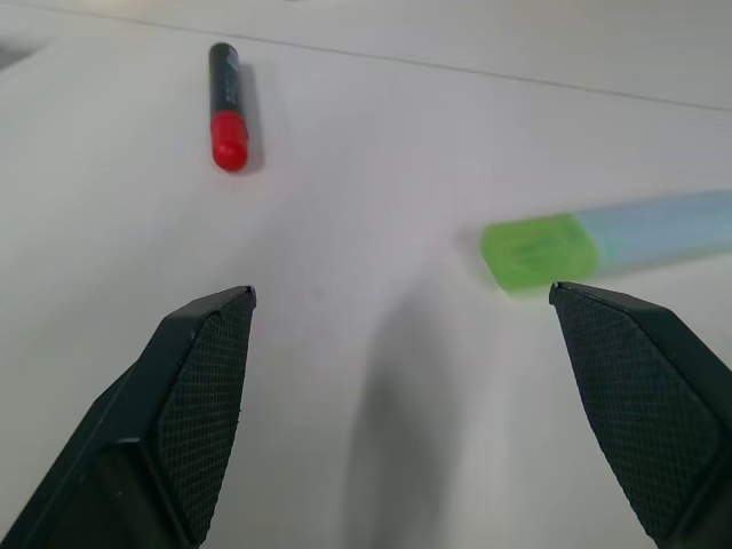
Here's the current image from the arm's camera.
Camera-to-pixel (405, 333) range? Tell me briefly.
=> About 15.2 cm from the camera.
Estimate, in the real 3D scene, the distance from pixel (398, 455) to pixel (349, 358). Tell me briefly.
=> That's roughly 3.4 cm.
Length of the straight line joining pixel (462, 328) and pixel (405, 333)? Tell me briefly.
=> Straight line: 1.9 cm.
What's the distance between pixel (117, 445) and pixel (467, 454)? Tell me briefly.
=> Around 9.7 cm.
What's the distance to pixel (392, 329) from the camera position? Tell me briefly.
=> Depth: 15.3 cm.
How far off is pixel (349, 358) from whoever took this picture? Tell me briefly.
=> Looks like 14.5 cm.
